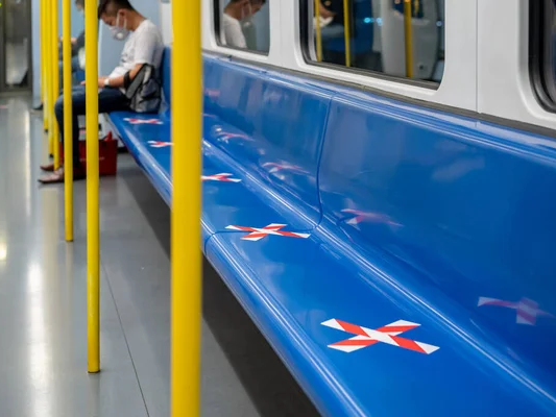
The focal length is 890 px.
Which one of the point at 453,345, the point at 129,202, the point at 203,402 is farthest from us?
the point at 129,202

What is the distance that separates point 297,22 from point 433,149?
1759 millimetres

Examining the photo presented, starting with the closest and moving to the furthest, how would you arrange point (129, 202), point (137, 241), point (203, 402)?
point (203, 402)
point (137, 241)
point (129, 202)

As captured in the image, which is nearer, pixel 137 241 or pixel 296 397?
pixel 296 397

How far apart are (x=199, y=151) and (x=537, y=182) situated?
2.43 feet

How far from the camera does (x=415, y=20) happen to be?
2807 millimetres

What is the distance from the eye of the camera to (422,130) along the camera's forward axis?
2.37 m

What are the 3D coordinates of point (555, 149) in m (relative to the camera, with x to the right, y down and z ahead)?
(0.56, -0.12, 1.80)

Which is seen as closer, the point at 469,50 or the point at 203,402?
the point at 469,50

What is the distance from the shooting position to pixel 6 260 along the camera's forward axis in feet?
14.3

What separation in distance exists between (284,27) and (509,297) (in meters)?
2.38

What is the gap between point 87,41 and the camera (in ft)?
9.62

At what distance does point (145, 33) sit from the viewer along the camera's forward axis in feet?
20.7

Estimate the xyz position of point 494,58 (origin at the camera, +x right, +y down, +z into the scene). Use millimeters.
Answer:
(516, -356, 2119)

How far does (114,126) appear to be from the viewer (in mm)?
6379

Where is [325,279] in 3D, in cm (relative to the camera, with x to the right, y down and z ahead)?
(13, 20, 250)

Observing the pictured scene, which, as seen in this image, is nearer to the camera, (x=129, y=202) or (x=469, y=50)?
(x=469, y=50)

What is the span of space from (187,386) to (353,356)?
438mm

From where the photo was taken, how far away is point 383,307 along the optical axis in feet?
7.46

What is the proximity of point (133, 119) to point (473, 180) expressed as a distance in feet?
14.3

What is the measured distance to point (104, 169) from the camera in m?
6.66

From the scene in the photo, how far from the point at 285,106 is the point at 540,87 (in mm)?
1835

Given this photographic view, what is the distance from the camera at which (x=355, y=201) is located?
2.85 meters
